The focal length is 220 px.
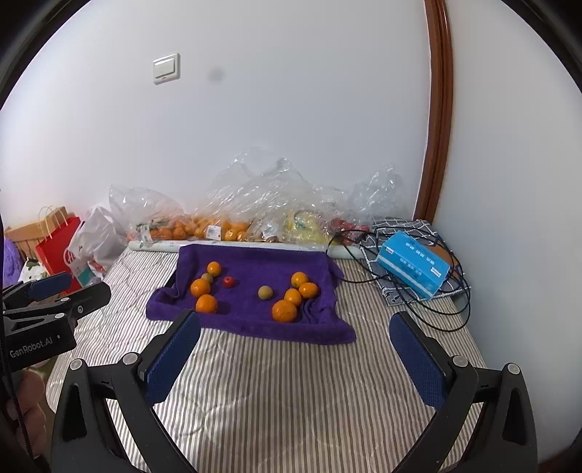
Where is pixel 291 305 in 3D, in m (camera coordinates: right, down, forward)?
(-0.006, 0.100, 0.378)

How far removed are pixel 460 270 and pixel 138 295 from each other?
0.804 m

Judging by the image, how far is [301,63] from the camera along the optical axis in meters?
0.437

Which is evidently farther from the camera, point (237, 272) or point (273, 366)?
point (237, 272)

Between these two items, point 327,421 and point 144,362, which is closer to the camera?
point 144,362

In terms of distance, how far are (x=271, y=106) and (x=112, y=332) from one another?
65.9 cm

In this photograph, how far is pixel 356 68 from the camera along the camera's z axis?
17.45 inches

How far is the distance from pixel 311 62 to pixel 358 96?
0.519 ft

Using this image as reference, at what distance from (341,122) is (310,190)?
21.6 centimetres

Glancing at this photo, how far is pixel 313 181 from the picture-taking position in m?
0.627

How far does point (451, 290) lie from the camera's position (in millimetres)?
430

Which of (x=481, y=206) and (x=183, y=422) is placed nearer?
(x=183, y=422)

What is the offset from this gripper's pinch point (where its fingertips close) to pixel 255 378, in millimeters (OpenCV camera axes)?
(-63, 163, 168)

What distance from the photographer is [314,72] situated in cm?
45.3

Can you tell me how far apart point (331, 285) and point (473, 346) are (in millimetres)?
335

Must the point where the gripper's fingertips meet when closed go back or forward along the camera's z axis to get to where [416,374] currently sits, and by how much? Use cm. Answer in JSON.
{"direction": "back", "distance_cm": 5.5}

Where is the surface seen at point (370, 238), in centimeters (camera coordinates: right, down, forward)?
(19.0, -2.3, 54.6)

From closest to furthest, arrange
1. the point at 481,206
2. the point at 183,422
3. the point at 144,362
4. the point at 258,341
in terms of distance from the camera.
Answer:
the point at 144,362 < the point at 183,422 < the point at 258,341 < the point at 481,206

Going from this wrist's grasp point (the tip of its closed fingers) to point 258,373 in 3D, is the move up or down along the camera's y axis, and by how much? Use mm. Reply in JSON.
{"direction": "down", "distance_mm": 157}

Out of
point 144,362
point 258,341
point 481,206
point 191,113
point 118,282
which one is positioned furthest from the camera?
point 191,113

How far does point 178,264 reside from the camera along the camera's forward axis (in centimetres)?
45.7

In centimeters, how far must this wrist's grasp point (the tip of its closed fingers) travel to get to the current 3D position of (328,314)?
25.0

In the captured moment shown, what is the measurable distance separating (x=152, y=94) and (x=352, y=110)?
58.5 centimetres

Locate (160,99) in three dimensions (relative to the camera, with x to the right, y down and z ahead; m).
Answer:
(-0.389, -0.430, 0.454)

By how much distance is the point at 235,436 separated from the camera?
215mm

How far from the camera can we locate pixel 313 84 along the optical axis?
474 mm

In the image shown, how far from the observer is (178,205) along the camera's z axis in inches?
23.32
